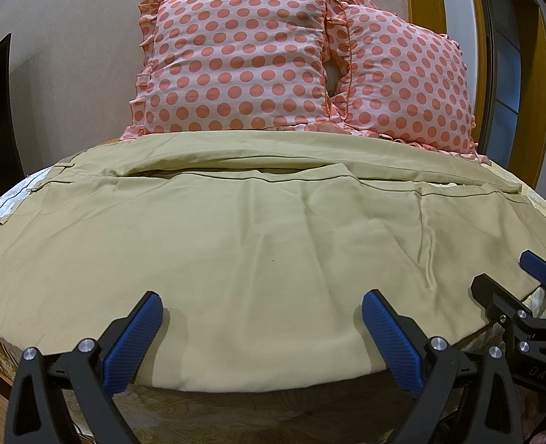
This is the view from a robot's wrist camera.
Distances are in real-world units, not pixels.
How far is pixel (386, 323) to pixel (299, 114)? A rough figure will do.
About 0.46 meters

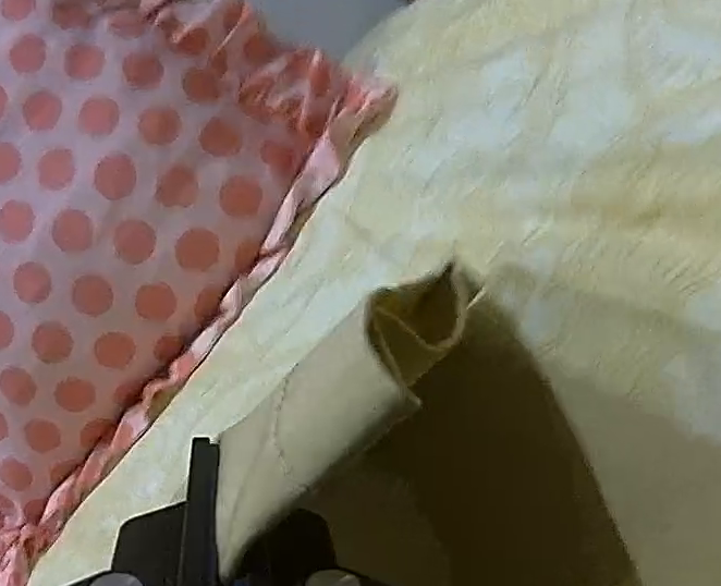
How far is pixel (677, 307) to pixel (302, 62)? A rough figure will do.
About 0.39 meters

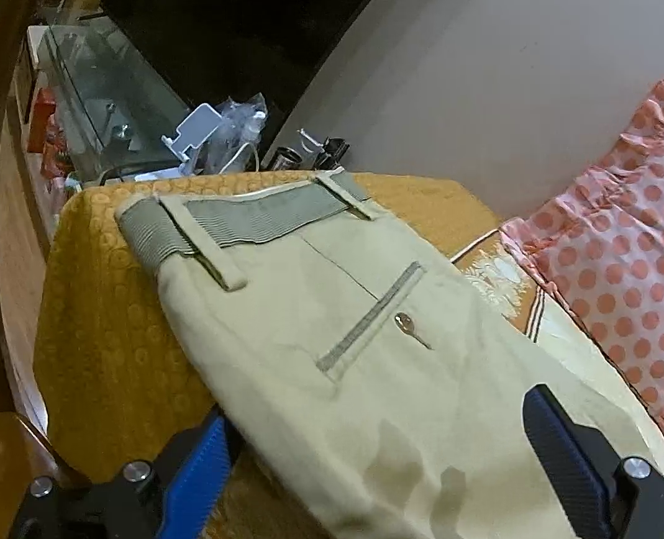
How far is pixel (271, 370) to pixel (651, 257)? A rough figure will do.
About 0.53 meters

